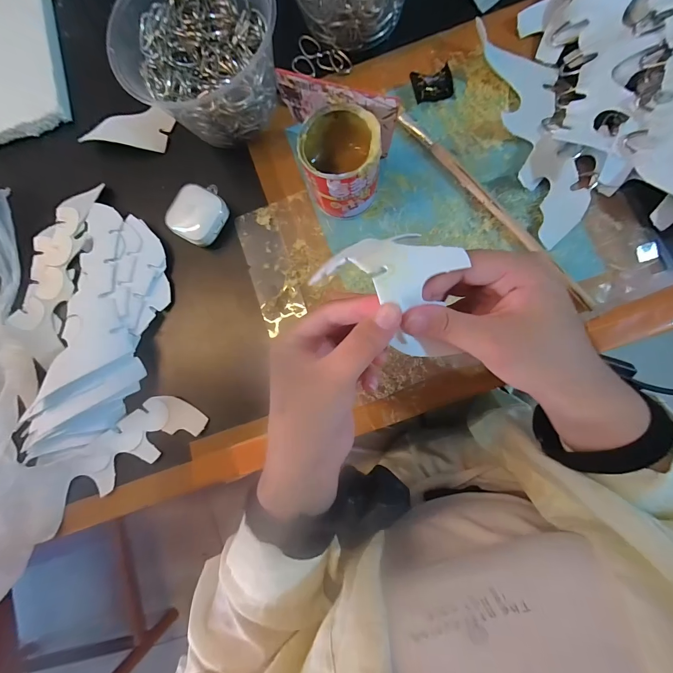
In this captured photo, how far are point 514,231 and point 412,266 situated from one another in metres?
0.184

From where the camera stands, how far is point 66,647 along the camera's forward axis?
1.243 m

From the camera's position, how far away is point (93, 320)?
322 millimetres

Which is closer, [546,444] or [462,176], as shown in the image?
[546,444]

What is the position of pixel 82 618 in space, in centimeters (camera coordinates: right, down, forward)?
(-96.5, 107.3, 128.6)

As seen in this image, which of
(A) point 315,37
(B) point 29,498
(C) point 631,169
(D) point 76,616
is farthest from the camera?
(D) point 76,616

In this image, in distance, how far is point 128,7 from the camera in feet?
0.956

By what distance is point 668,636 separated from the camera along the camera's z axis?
0.472 feet

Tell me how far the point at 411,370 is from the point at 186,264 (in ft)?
0.821

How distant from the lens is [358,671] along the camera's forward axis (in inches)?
6.81

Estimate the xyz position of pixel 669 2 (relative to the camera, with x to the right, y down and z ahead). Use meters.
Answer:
(0.270, -0.270, 0.274)

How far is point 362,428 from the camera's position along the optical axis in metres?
0.303

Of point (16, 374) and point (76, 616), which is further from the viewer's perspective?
point (76, 616)

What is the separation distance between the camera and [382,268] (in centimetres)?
18.1

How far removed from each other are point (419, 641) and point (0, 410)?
37.6 cm

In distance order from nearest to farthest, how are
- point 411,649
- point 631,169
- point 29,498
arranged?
1. point 411,649
2. point 631,169
3. point 29,498

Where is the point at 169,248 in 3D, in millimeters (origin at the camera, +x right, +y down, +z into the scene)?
(-174, -92, 352)

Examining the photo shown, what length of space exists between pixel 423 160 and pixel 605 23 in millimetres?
188

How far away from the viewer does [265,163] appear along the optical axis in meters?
0.353

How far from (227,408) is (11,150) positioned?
1.367 feet

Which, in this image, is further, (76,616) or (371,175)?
(76,616)

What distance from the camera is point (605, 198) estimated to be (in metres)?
0.307

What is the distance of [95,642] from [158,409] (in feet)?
5.386
